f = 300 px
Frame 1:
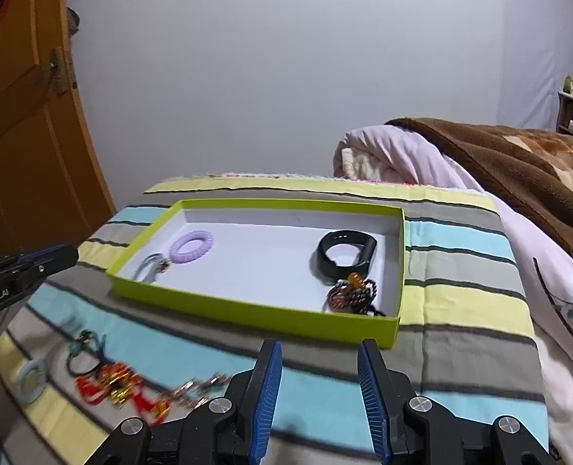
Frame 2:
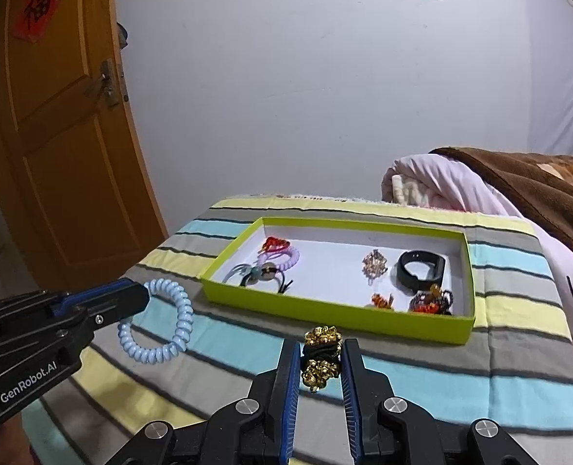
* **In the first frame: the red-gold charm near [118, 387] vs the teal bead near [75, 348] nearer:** the red-gold charm
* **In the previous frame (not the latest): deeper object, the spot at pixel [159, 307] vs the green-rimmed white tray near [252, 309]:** the spot at pixel [159, 307]
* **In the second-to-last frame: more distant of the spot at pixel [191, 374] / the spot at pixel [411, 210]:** the spot at pixel [411, 210]
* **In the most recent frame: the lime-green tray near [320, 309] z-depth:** 26 centimeters
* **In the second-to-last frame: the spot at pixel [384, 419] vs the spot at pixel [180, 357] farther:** the spot at pixel [180, 357]
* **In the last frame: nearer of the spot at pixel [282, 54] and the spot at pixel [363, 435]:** the spot at pixel [363, 435]
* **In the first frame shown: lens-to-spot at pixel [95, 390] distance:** 18 centimeters
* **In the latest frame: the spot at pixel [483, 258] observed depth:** 31 centimeters
